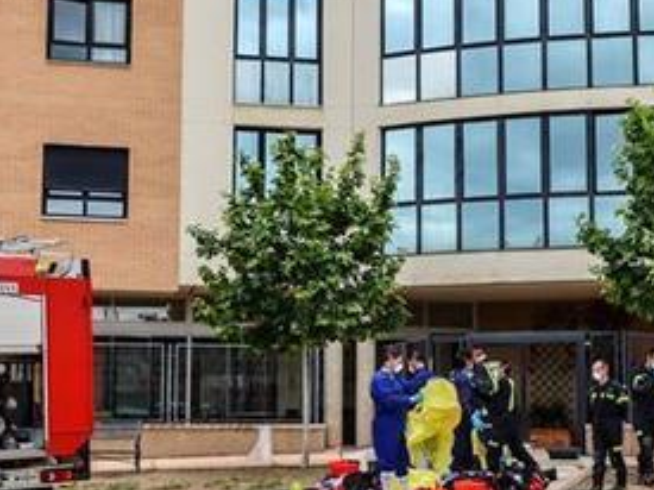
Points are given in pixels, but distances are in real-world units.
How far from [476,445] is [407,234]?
11928mm

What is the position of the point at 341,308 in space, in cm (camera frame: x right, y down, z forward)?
(28, 111, 2293)

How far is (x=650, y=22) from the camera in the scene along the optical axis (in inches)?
1066

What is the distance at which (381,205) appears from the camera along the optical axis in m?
23.6

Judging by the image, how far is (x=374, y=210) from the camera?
2348cm

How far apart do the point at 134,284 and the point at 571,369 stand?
9.85 m

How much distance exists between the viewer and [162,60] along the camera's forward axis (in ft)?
95.8

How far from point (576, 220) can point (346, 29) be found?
762 centimetres

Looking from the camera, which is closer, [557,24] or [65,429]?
[65,429]

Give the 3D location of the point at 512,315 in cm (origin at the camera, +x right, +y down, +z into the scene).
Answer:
(443, 167, 3065)

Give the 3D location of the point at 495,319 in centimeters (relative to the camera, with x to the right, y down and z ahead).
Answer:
(403, 178, 3064)

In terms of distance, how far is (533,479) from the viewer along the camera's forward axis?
661 inches

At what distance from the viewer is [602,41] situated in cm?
2719

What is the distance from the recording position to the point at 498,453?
56.1 ft

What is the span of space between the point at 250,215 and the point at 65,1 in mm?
8773

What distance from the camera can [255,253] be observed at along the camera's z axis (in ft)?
75.4

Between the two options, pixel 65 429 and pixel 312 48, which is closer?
pixel 65 429

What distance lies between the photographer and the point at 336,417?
93.9 ft

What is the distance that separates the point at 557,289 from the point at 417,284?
3.04m

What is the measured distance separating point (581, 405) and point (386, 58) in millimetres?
9626
